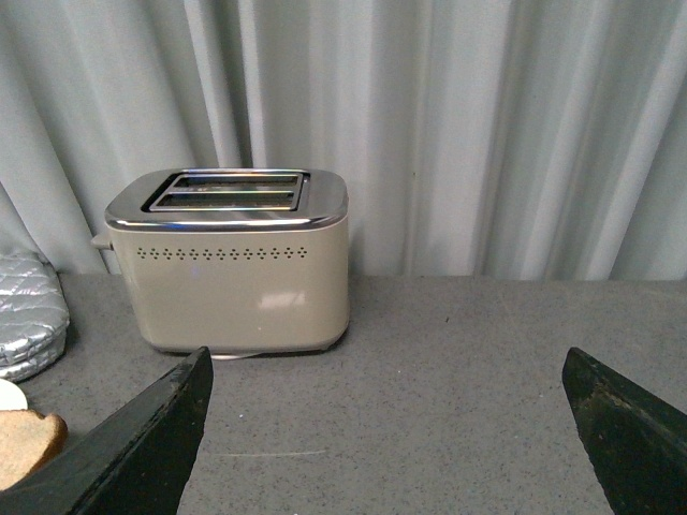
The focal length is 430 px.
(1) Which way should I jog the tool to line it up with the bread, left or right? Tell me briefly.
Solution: The answer is left.
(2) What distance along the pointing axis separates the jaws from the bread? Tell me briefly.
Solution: Approximately 0.152 m.
